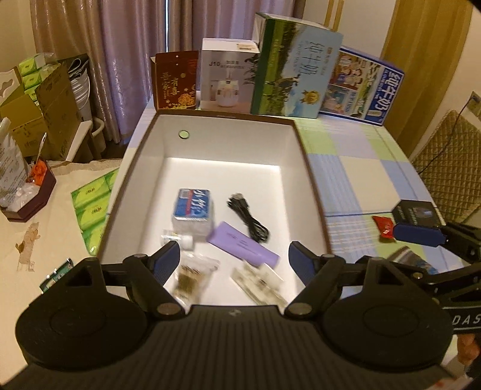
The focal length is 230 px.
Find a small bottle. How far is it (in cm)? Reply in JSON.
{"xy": [186, 241], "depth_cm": 31.1}
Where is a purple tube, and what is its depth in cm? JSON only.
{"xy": [228, 238], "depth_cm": 33.2}
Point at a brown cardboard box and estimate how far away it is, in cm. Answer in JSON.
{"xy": [57, 117], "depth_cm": 76.6}
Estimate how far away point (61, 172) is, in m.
0.733
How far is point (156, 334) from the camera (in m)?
0.048
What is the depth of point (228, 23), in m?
1.072
